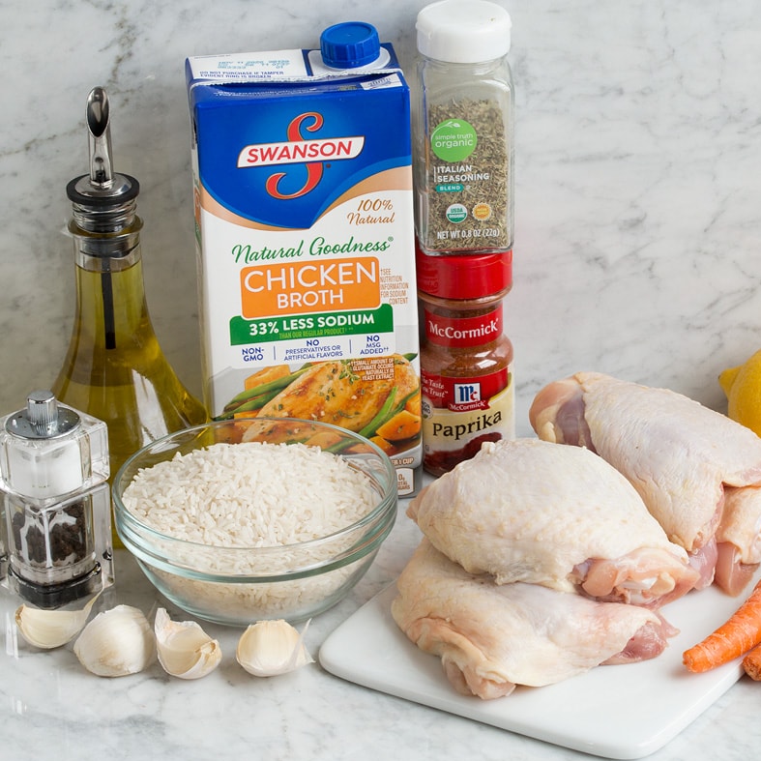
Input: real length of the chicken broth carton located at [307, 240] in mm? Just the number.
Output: 204
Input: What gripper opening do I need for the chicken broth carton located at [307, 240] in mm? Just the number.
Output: 96
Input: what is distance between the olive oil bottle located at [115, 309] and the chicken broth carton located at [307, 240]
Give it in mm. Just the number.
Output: 90
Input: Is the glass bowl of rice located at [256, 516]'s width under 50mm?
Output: no
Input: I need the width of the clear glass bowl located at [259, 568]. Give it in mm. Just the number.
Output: 113
